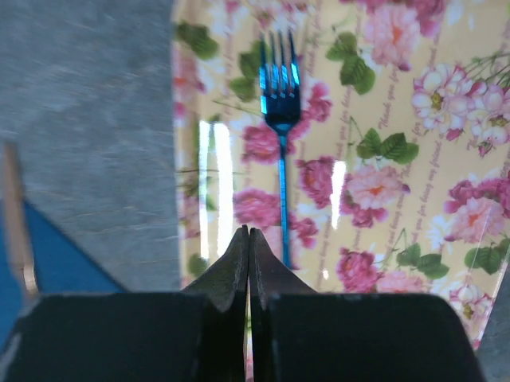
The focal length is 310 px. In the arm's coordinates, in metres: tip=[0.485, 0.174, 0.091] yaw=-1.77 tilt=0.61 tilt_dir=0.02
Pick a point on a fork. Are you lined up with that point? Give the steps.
Fork: pixel (280, 103)
Spot straight below the gripper: (265, 194)
Gap right in the picture: about 0.009 m
Gap up in the picture: about 0.061 m
Picture right, in the arm's axes = (cos(yaw), sin(yaw)) = (cos(-1.77), sin(-1.77)) = (-0.198, -0.980)
Picture up, in the arm's axes = (-sin(yaw), cos(yaw)) = (0.980, -0.198)
Move = gap right * picture right + gap up * picture up = 0.009 * (-0.198, -0.980) + 0.061 * (0.980, -0.198) = (0.058, -0.021) m
New position = tip + move = (0.485, 0.174) + (0.058, -0.021) = (0.543, 0.153) m
Distance to move = sqrt(0.058^2 + (-0.021)^2) = 0.062 m
Lined up (within 0.02 m)? 0.062 >= 0.02, so no
